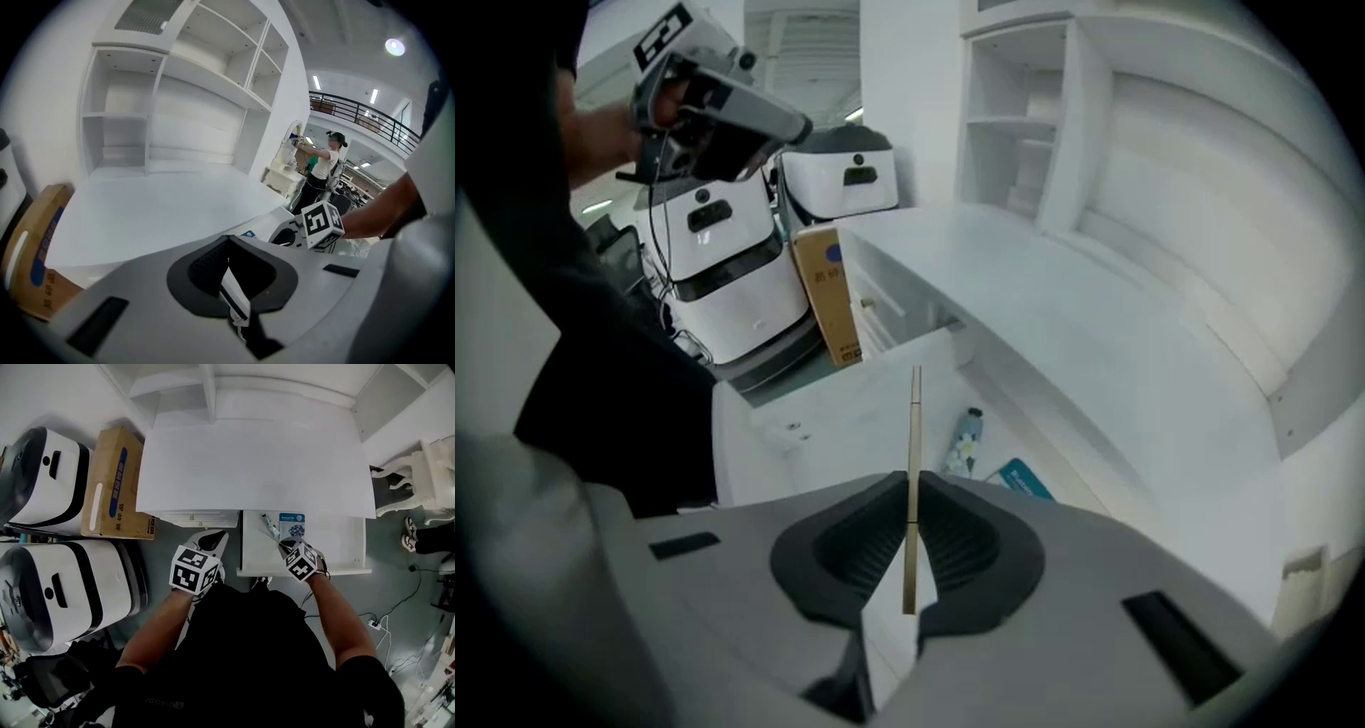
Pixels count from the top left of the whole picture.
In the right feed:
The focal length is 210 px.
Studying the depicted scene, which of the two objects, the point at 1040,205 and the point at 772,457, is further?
the point at 1040,205

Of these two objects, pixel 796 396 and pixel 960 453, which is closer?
pixel 796 396

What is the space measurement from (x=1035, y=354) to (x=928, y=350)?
117 millimetres

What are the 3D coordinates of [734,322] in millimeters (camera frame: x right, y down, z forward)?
(-772, -192, 775)

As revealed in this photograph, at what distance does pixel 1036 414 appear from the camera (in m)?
0.244

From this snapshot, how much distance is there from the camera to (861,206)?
882 millimetres

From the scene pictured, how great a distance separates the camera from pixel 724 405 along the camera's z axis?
0.476 ft

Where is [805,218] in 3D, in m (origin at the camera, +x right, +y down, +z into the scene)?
(-0.496, -0.694, 0.833)

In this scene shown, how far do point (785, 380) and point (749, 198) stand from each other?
2.832 ft

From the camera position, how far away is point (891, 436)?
0.814ft

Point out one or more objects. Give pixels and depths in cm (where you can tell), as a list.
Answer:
- small tube [963, 440]: 22.7 cm
- thin pale makeup stick [914, 426]
- blue packet [1023, 481]: 21.0 cm

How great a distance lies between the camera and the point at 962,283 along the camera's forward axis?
0.743 ft

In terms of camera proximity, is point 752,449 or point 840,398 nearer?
point 752,449

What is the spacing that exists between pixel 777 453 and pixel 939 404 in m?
0.203

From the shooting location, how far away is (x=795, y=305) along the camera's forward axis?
96.3cm

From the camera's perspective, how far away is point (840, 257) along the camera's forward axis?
2.415ft

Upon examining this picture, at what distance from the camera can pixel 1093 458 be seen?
183 mm

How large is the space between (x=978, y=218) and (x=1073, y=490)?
1.845 feet
